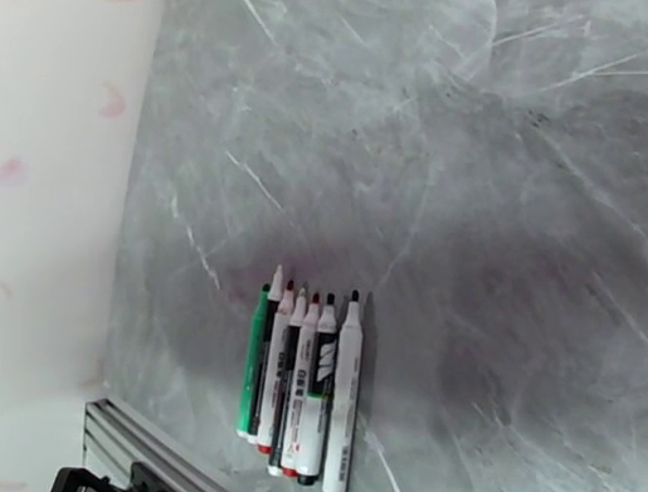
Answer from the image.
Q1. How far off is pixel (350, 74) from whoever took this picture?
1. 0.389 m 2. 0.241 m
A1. 1

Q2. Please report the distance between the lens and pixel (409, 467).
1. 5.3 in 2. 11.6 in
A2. 2

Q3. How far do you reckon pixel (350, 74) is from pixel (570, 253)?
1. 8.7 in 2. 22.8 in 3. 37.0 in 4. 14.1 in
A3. 1

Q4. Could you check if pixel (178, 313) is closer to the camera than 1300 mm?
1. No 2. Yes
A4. 2

